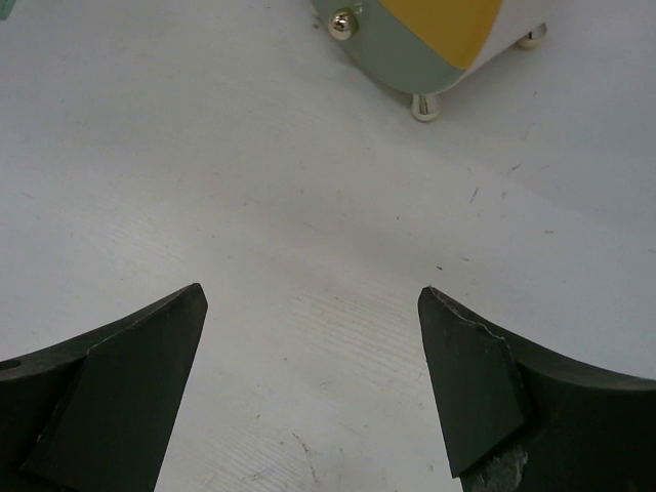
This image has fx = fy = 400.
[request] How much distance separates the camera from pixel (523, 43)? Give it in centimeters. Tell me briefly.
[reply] Close to 36.3cm.
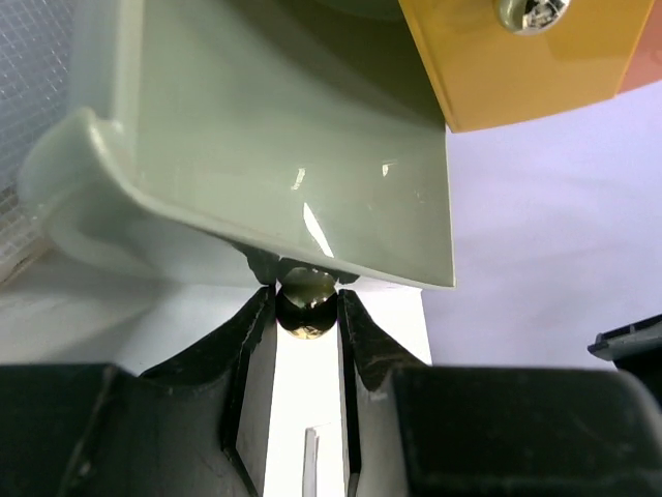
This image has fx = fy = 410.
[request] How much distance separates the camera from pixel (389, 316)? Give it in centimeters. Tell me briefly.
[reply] Close to 41.4cm.
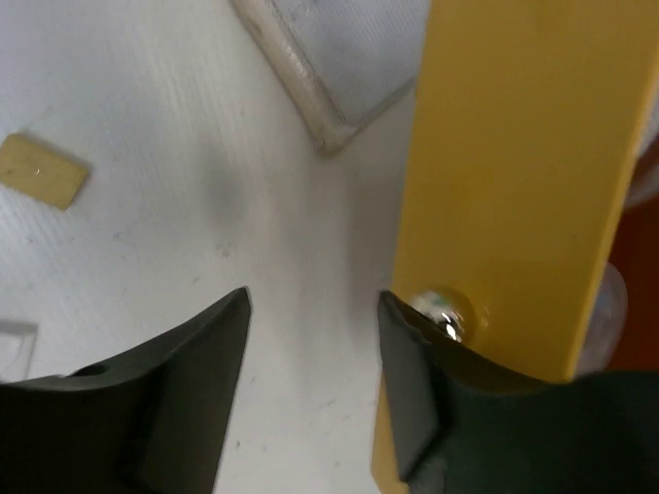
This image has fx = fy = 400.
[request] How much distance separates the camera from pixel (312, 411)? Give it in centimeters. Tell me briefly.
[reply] Close to 30.1cm.
